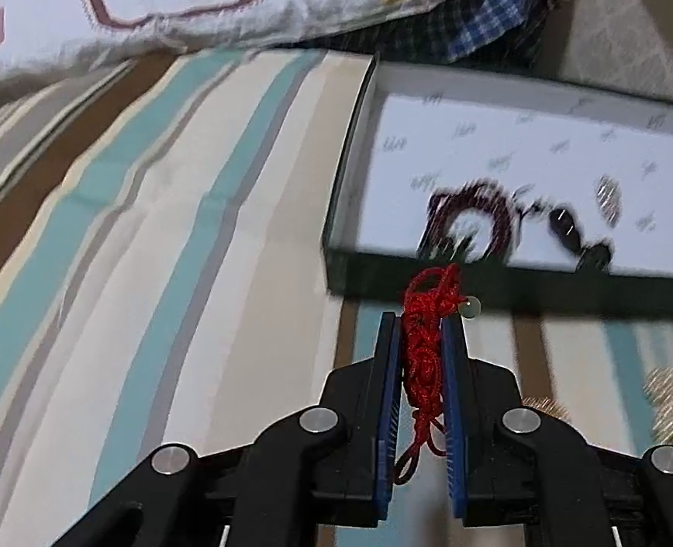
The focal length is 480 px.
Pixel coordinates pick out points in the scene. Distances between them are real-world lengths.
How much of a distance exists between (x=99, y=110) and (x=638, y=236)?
0.434 metres

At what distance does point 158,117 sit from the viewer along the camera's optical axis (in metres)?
0.352

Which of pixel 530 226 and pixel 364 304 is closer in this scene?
pixel 364 304

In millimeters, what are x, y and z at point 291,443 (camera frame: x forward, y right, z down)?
(73, -8, 27)

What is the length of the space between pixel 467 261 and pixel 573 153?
181mm

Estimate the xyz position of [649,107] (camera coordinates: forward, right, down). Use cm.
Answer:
(32.1, 26.1, -13.6)

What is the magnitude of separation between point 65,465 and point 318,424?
0.529ft

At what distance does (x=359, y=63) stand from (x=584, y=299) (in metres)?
0.342

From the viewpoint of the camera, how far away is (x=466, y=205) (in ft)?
0.884

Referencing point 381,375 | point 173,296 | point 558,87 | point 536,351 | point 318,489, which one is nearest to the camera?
point 318,489

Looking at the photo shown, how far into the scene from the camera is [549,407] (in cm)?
18.8

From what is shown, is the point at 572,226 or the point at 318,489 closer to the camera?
the point at 318,489

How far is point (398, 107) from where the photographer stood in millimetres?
352

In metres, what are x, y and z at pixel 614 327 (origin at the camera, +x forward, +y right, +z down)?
(0.214, 0.139, 0.032)

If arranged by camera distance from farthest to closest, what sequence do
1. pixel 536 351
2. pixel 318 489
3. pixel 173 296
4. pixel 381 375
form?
pixel 173 296 → pixel 536 351 → pixel 381 375 → pixel 318 489

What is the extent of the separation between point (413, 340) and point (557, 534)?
0.211 feet

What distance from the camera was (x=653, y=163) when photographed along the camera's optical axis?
0.308 m

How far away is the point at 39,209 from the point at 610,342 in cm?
35.4

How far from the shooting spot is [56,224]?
26.7 centimetres

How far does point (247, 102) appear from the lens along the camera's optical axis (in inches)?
14.16

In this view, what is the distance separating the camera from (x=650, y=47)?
0.738 metres

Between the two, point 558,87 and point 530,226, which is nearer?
point 530,226

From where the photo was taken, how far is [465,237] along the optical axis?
25.2 cm
